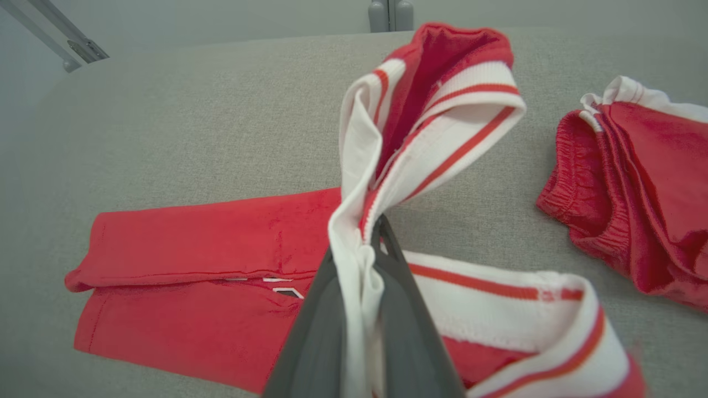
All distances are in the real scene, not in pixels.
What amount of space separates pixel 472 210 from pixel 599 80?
211mm

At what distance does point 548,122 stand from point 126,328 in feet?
1.415

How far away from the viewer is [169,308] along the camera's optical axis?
23.5 cm

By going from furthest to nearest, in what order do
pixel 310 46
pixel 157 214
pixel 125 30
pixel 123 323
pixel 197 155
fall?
pixel 125 30
pixel 310 46
pixel 197 155
pixel 157 214
pixel 123 323

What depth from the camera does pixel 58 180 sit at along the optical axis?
33.9cm

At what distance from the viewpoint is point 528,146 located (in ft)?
0.810

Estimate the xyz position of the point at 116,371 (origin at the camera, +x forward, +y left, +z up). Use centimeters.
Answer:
(23.9, 21.7, -15.9)

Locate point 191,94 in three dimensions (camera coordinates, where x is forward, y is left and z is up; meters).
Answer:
(0.363, 0.218, 0.140)

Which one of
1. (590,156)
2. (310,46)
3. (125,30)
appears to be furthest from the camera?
(125,30)

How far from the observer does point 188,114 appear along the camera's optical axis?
34.2cm

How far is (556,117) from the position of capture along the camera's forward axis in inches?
10.13

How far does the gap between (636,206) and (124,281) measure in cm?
39.8

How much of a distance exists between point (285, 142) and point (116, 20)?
938 mm

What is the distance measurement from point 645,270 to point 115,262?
0.415 metres

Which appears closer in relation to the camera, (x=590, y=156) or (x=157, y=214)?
(x=590, y=156)

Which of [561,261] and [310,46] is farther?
[310,46]

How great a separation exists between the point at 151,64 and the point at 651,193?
0.617 meters

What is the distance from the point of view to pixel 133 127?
13.89 inches

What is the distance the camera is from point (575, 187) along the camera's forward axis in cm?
19.9

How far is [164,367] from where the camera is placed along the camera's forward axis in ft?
0.736

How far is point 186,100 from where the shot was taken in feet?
1.177

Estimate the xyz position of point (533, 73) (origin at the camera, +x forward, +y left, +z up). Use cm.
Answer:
(28.7, -19.4, 13.4)

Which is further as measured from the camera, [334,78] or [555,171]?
[334,78]
